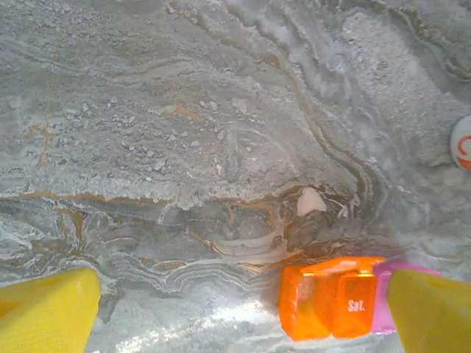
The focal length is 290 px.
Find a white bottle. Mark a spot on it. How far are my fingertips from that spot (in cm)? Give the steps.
Where the fingertips would meet: pixel (243, 285), depth ~ 9.3 cm
White bottle: pixel (458, 141), depth ~ 21.6 cm
Forward = object depth - fingertip depth = 21.6 - 9.3 = 12.3 cm
Right of the fingertips ~ 16.5 cm
Down from the fingertips ~ -6.2 cm
Distance = sqrt(forward**2 + right**2 + down**2) = sqrt(12.3**2 + 16.5**2 + (-6.2)**2) = 21.5 cm
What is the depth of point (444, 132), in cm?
22.2
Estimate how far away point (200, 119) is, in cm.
16.1
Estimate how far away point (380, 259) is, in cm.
20.0
